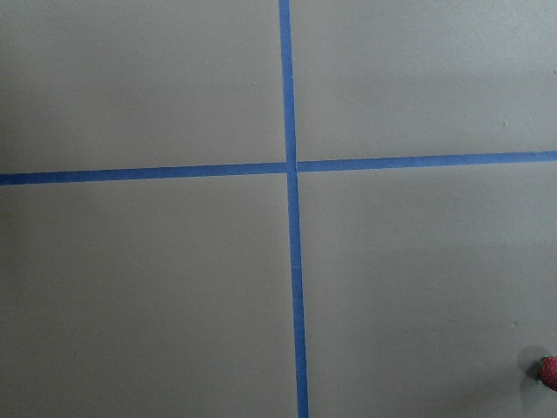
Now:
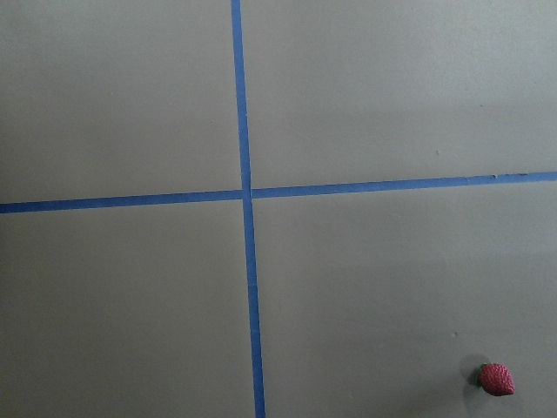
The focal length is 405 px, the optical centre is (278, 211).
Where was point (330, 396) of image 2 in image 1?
[378, 388]
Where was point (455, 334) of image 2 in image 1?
[515, 324]
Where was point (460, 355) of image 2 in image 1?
[519, 347]
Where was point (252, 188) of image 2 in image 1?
[298, 161]
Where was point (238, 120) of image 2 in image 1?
[283, 83]
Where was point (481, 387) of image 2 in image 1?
[540, 381]
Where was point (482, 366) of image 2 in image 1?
[543, 359]
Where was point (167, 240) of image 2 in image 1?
[203, 217]
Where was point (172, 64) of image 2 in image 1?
[209, 17]
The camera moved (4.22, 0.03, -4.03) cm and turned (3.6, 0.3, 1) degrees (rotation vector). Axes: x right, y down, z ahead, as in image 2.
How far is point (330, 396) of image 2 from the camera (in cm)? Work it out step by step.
In image 1: (378, 388)
Lens distortion: small
Without the rotation = (378, 388) rotated by (-3.6, -0.3, -1) degrees = (382, 417)
Disparity in x = 382 − 330 = 52 px
Pixels from centre = 382 − 278 = 104 px
Depth = (focal length × move right − pixels from centre × move ahead) / disparity = (405 × 4.22 − 104 × (-4.03)) / 52 = (1709.1 − (-419.12)) / 52 = 2128.22 / 52 = 40.9 cm
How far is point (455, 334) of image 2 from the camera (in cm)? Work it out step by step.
In image 1: (515, 324)
Lens distortion: small
Without the rotation = (515, 324) rotated by (-3.6, -0.3, -1) degrees = (519, 347)
Disparity in x = 519 − 455 = 64 px
Pixels from centre = 519 − 278 = 241 px
Depth = (focal length × move right − pixels from centre × move ahead) / disparity = (405 × 4.22 − 241 × (-4.03)) / 64 = (1709.1 − (-971.23)) / 64 = 2680.33 / 64 = 41.9 cm
